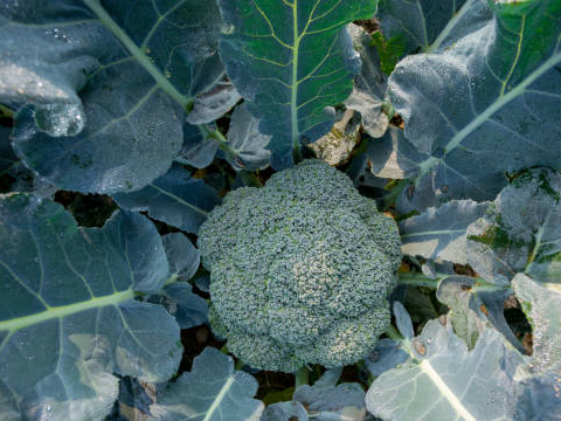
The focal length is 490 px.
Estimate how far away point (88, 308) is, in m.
0.315
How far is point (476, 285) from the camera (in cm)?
35.8
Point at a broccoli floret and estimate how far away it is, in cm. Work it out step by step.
Location: (300, 270)
Edge pixels: (291, 371), (305, 160)
Size in the image = sqrt((305 - 291)**2 + (371 - 160)**2) = 211 px
True size ~ 15.4 cm
Distance = focal length * true size / size in the image = 490 * 15.4 / 211 = 35.8 cm
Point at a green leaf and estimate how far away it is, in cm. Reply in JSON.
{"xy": [527, 225], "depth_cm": 33.3}
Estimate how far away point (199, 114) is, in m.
0.340
